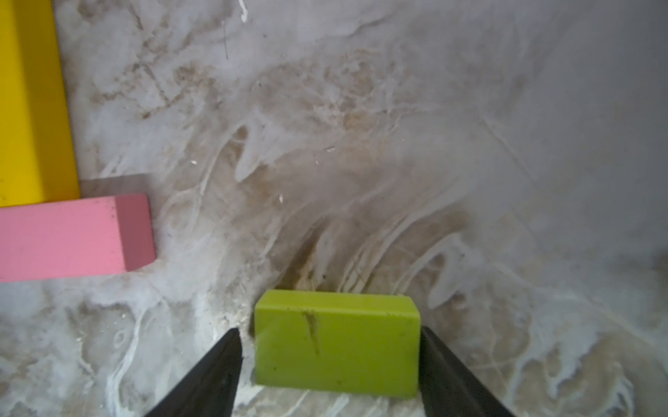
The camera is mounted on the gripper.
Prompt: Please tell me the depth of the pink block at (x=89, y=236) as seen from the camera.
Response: About 3.6 inches.

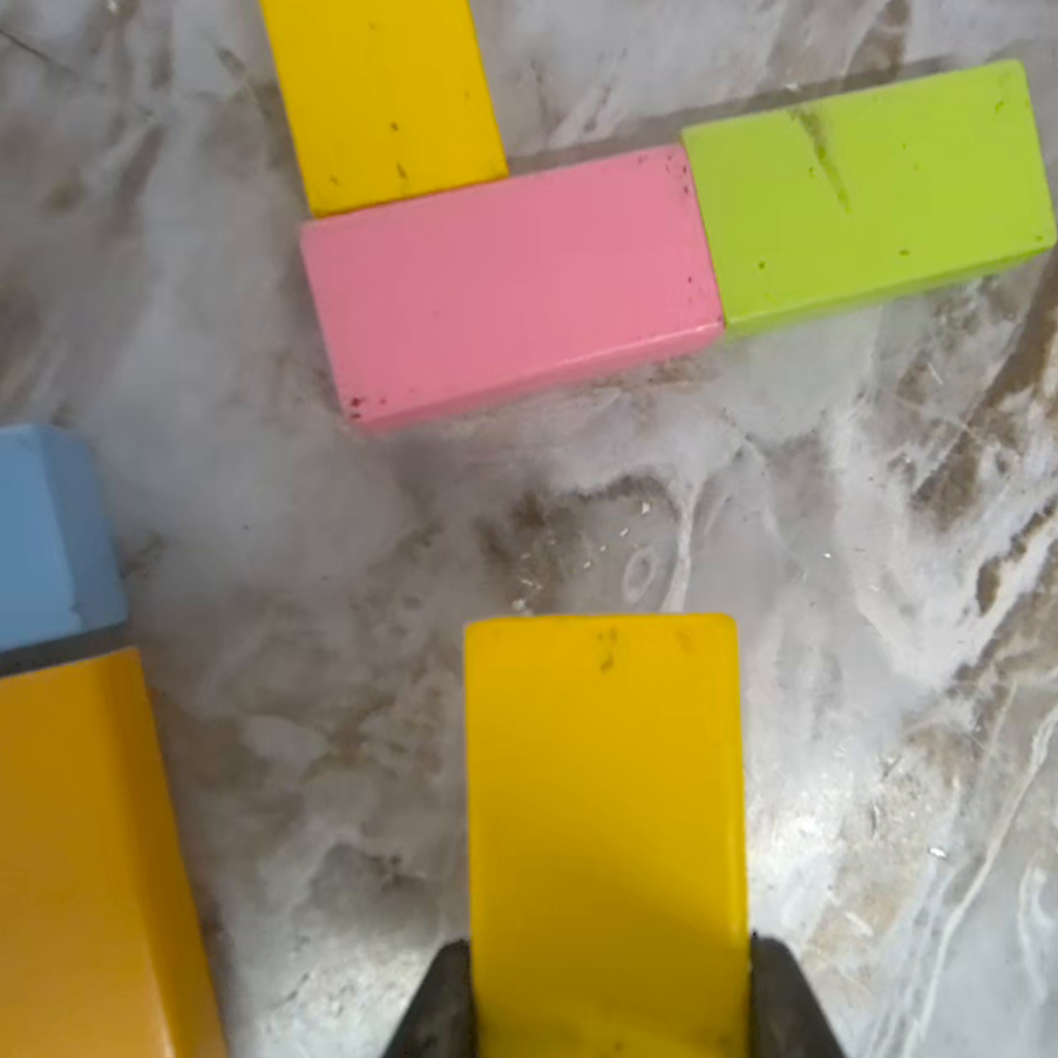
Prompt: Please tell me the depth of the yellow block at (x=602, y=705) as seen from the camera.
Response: About 3.2 inches.

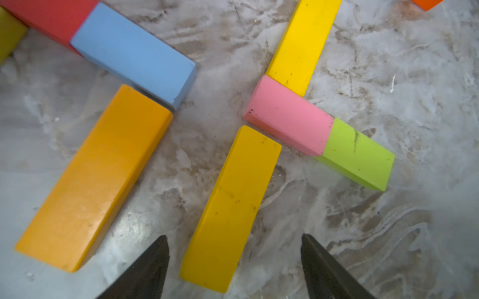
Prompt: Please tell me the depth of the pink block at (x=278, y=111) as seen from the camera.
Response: About 4.4 inches.

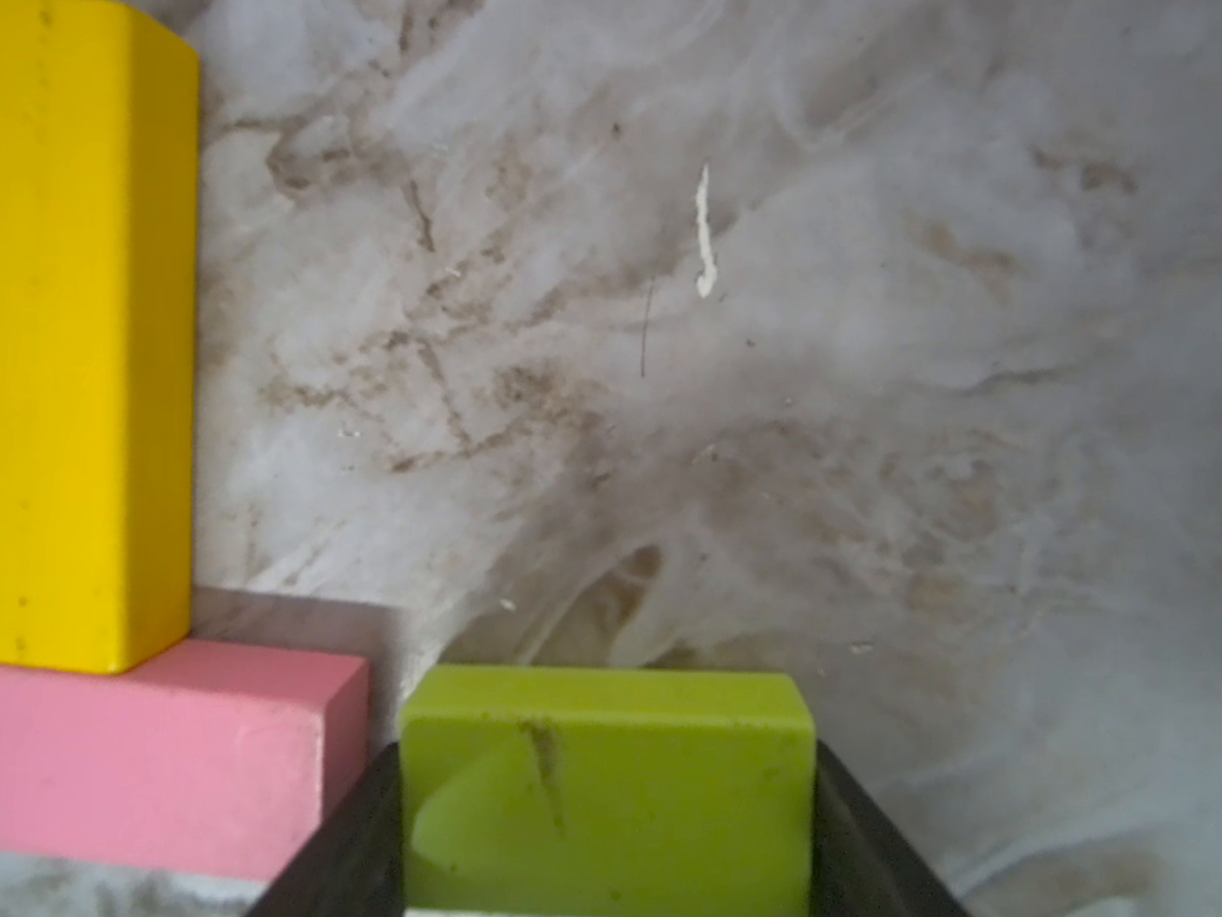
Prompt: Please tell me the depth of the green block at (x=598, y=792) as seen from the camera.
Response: About 3.3 inches.

